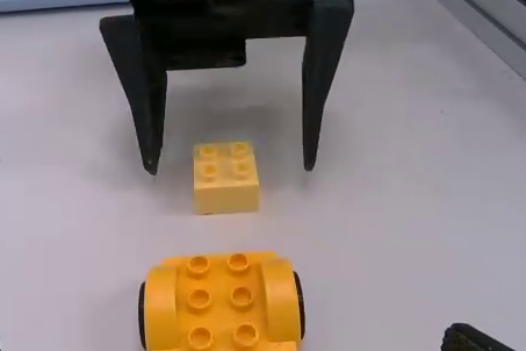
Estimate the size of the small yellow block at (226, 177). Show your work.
Actual size ≈ 3.2 cm
Edge pixels: (194, 177), (258, 177)
Size in the image = 258 - 194 = 64 px
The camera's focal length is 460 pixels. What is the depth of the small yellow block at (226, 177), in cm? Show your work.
Depth = focal length · actual size / size in the image = 460 · 3.2 / 64 = 23.0 cm
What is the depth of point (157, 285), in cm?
16.5
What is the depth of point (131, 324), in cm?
19.0
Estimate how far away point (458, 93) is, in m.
0.308
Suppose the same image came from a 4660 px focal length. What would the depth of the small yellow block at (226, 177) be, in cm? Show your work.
Depth = focal length · actual size / size in the image = 4660 · 3.2 / 64 = 233.0 cm
